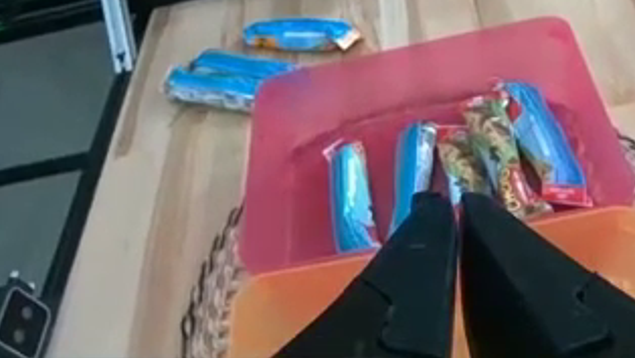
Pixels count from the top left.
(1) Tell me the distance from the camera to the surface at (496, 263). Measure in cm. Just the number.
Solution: 7.9
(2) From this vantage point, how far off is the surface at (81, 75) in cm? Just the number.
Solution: 227.2
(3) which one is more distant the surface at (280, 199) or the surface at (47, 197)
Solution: surface at (47, 197)
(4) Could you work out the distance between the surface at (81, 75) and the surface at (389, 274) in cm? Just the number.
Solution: 235.7
